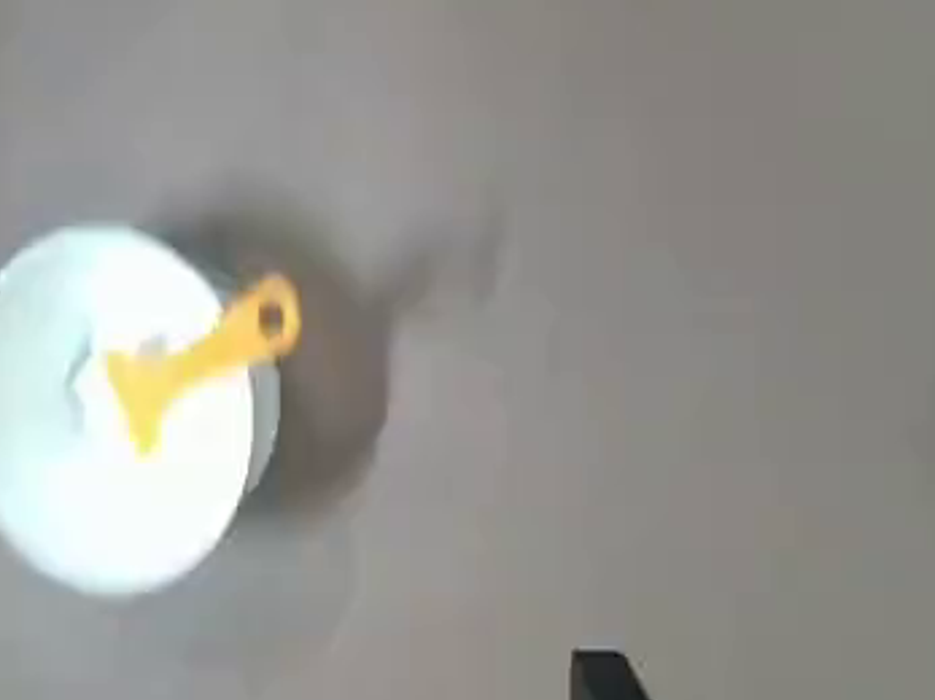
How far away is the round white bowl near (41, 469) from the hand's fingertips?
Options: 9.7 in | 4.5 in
9.7 in
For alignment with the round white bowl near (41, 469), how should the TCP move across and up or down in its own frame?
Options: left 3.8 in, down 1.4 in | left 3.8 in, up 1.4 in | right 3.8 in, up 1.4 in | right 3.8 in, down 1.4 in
left 3.8 in, down 1.4 in
